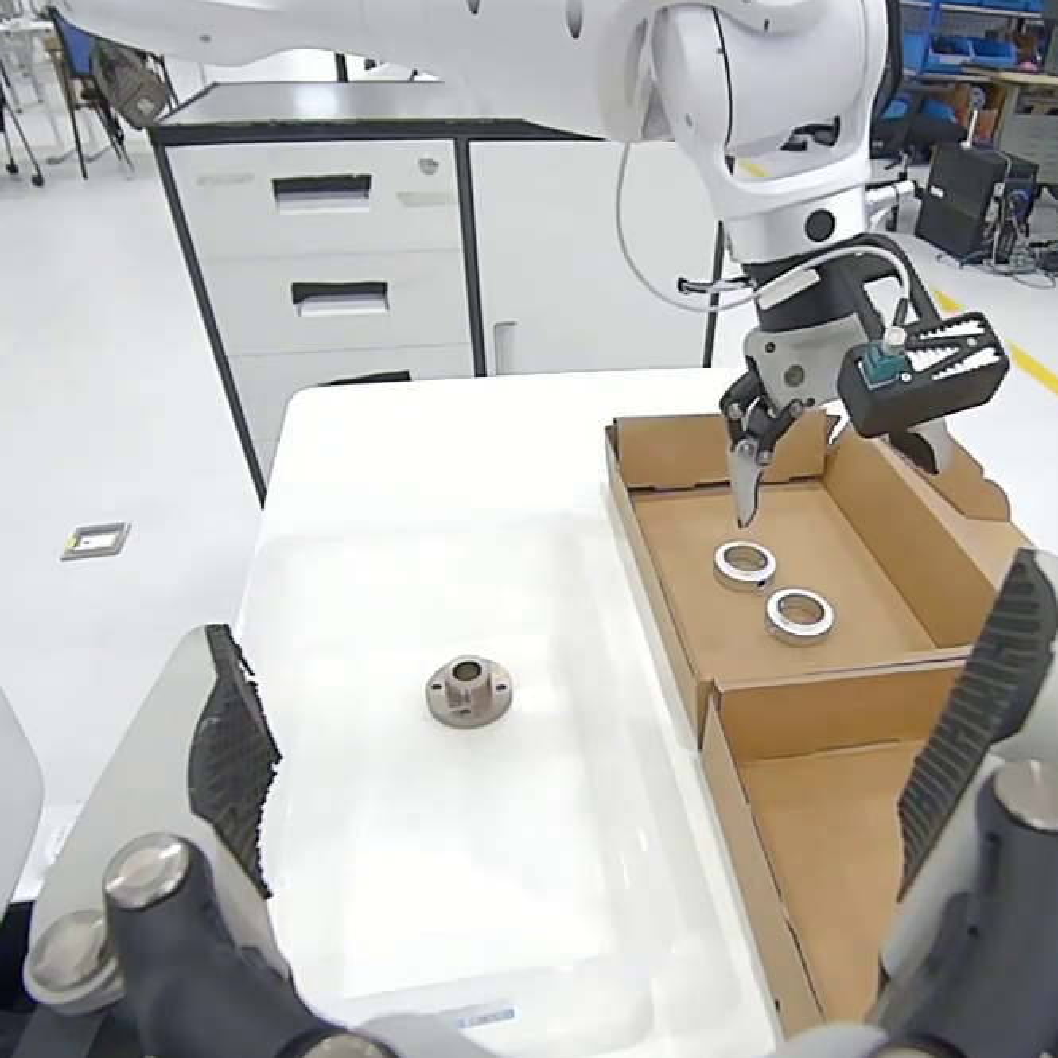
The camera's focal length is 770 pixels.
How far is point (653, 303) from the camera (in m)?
1.170
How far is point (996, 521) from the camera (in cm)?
84.3
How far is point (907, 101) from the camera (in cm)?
430.3
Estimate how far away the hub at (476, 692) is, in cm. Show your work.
Physical size ≈ 5.6 cm
Opposite edges: (425, 692), (513, 692)
Apparent size = 513 - 425 = 88 px
Distance from the camera = focal length * physical size / apparent size = 770 * 5.6 / 88 = 49.0 cm
